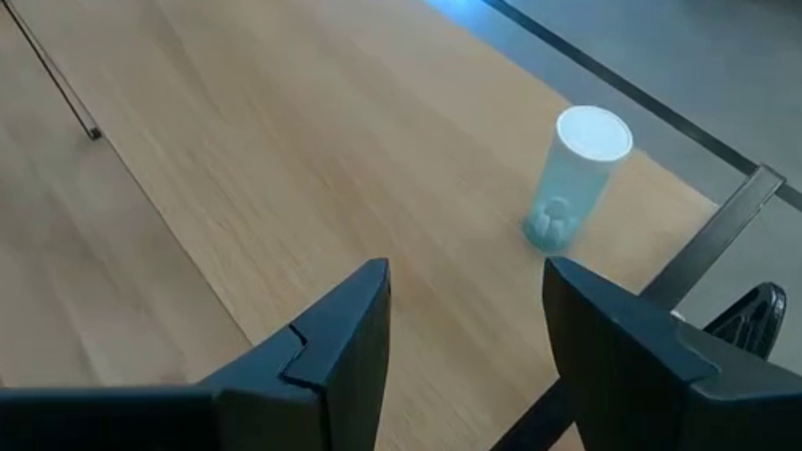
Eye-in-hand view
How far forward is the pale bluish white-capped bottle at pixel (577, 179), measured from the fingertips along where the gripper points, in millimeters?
75 millimeters.
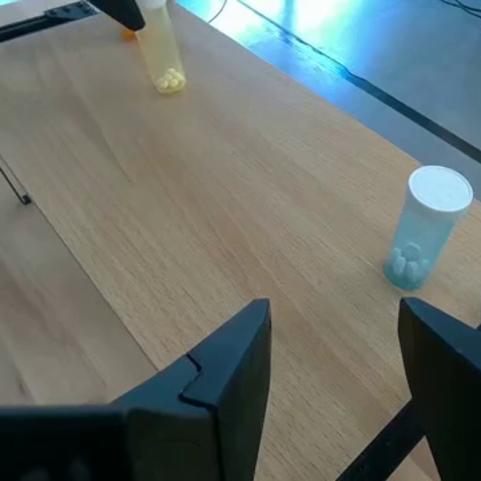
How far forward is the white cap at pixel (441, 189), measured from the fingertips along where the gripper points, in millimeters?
76 millimeters.
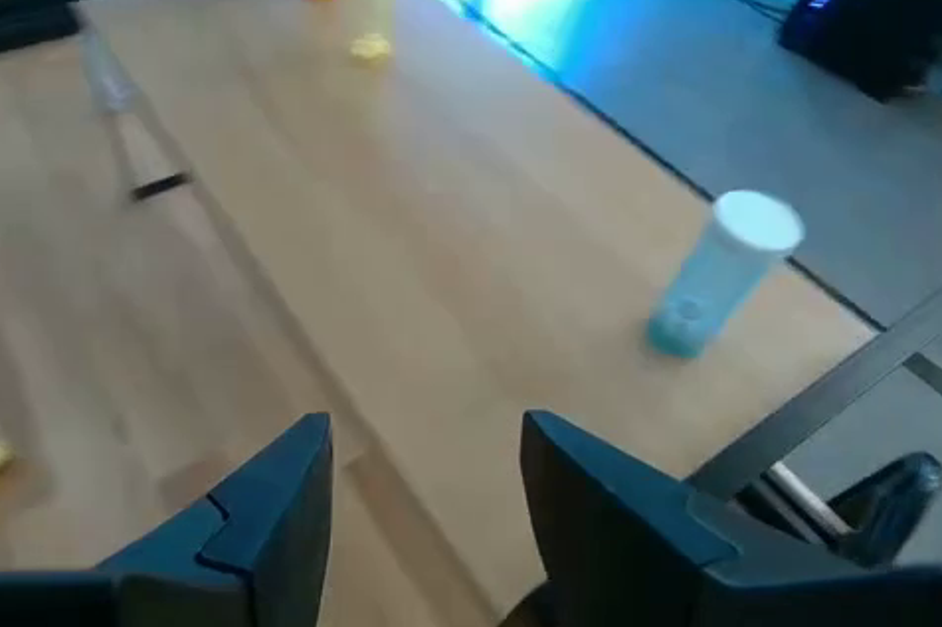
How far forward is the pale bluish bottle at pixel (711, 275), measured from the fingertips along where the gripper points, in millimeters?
106 millimeters.
